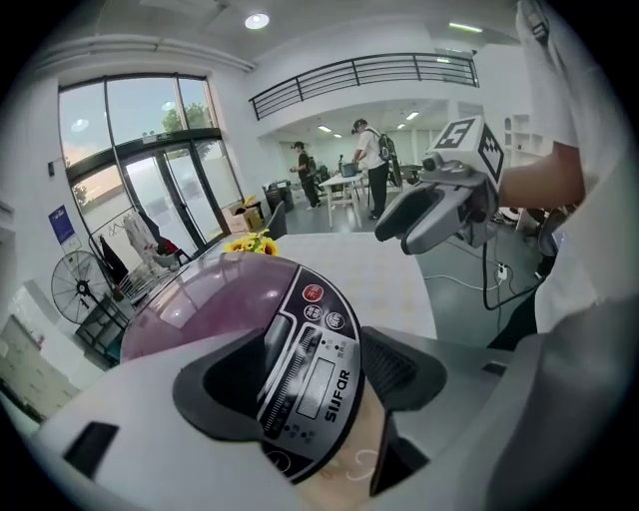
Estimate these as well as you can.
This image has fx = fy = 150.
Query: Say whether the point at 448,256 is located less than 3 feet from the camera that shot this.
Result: no
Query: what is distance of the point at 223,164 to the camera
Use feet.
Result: Looks like 10.8 feet.
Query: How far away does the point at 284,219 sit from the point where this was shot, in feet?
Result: It's 4.5 feet away.
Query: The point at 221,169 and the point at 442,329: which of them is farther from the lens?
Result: The point at 221,169, by depth.
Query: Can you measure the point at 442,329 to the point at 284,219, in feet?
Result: They're about 5.3 feet apart.
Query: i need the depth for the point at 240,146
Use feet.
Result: It's about 11.0 feet away.
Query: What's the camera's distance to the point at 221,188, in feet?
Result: 10.9 feet from the camera.
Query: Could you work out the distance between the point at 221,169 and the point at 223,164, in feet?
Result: About 0.6 feet apart.
